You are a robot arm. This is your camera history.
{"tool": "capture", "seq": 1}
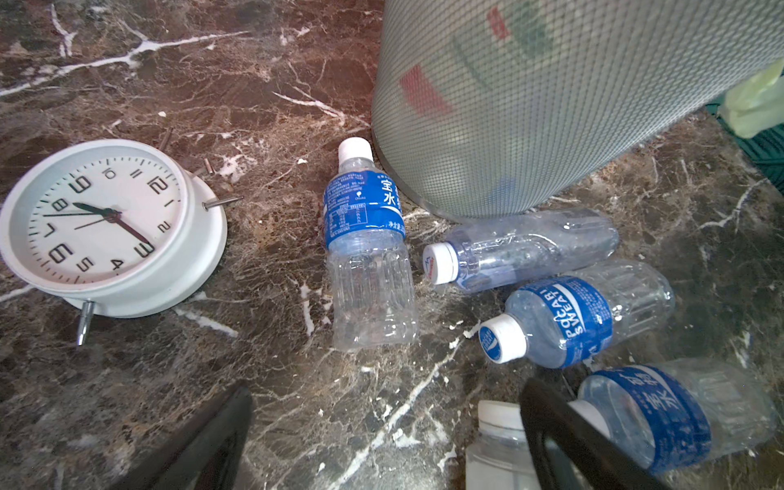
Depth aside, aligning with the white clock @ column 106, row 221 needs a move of 18 centimetres left and 1 centimetre up.
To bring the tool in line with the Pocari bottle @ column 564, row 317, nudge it right.
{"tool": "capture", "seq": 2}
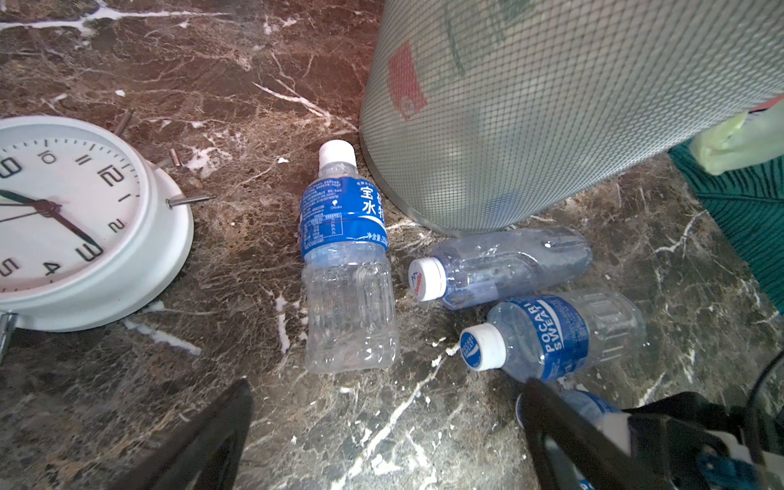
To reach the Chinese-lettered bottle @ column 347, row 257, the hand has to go left.
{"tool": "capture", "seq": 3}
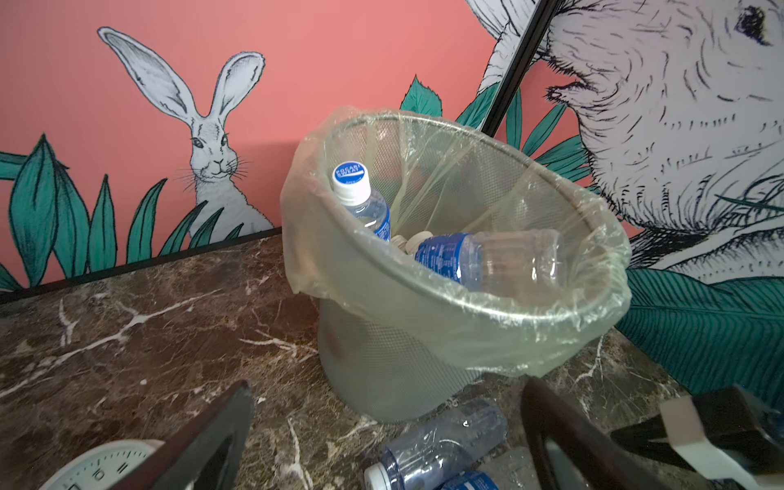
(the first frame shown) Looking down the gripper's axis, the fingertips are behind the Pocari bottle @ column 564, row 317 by 9 centimetres.
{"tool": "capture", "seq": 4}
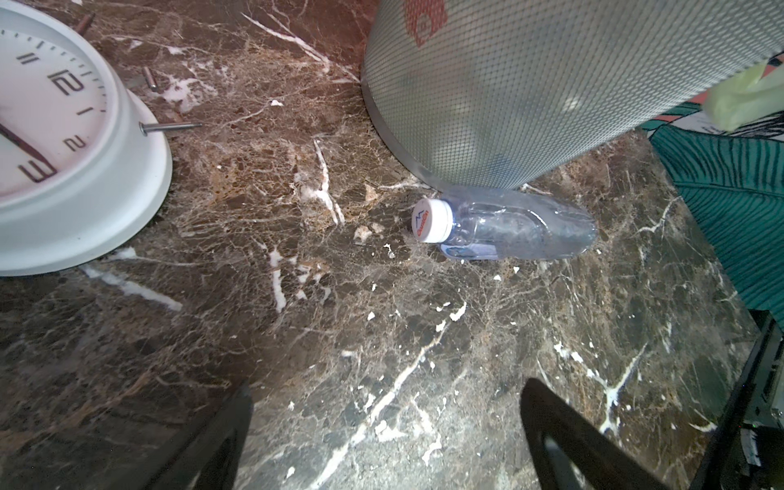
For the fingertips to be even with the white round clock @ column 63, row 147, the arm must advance 7 centimetres.
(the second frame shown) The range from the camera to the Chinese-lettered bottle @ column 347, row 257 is 18 centimetres.
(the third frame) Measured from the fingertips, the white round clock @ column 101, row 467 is 32 centimetres away.
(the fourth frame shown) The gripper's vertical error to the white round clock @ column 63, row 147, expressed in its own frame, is 7 centimetres up.
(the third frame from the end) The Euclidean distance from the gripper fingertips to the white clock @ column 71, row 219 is 19 centimetres.
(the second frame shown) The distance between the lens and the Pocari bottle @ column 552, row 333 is 20 centimetres.
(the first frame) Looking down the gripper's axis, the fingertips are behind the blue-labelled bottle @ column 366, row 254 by 11 centimetres.
